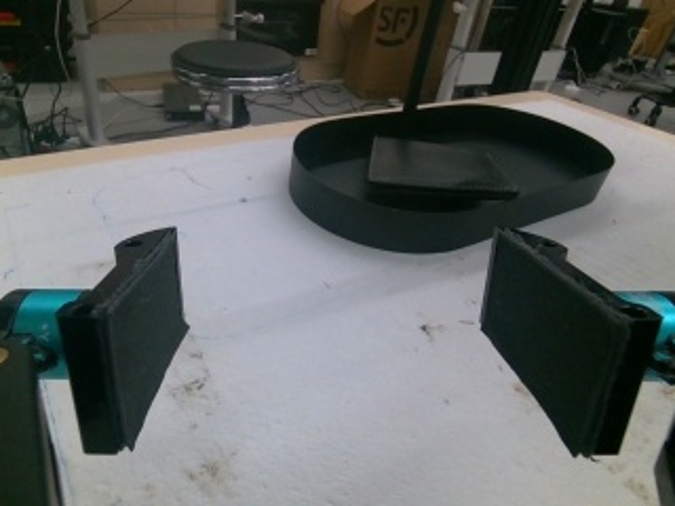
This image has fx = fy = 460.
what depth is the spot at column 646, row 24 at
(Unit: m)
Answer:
3.727 metres.
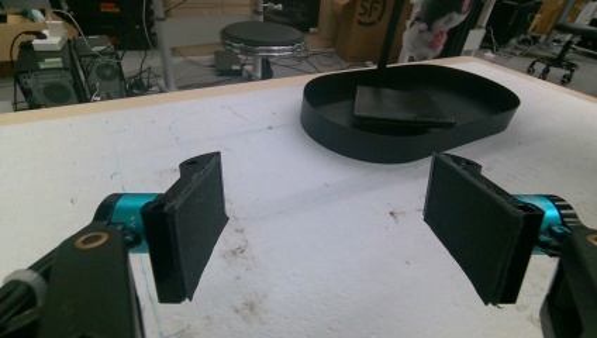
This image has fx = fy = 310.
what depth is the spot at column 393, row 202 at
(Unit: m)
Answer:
0.243 metres.
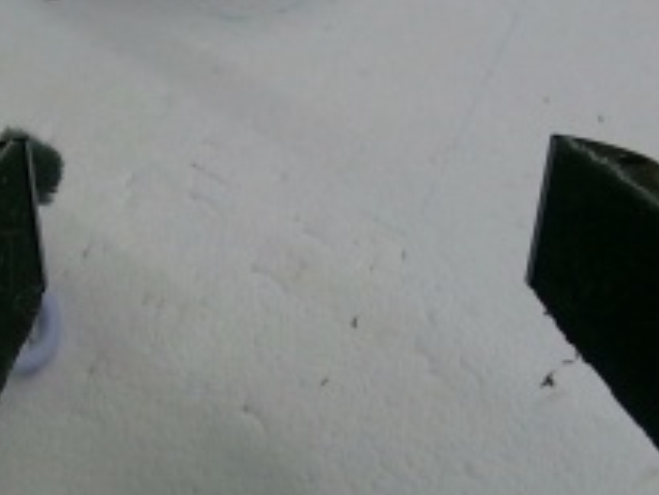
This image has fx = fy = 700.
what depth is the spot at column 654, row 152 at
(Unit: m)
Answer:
0.244 metres.
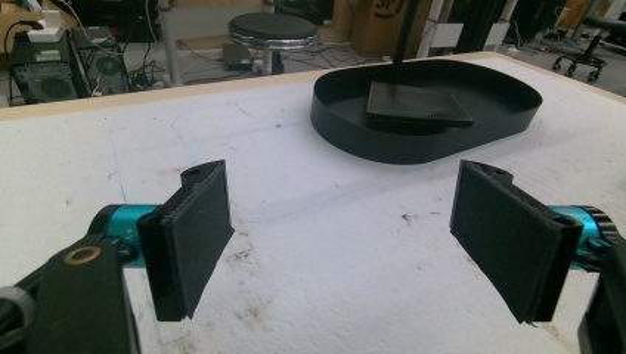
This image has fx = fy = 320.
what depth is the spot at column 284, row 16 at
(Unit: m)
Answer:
1.189 metres.
